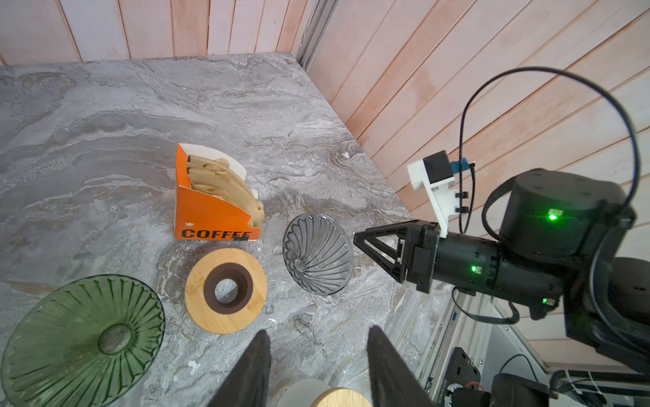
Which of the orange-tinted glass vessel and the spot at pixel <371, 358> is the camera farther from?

Orange-tinted glass vessel not visible

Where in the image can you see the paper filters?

<217, 183>

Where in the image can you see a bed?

No bed visible

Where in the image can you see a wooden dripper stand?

<229, 322>

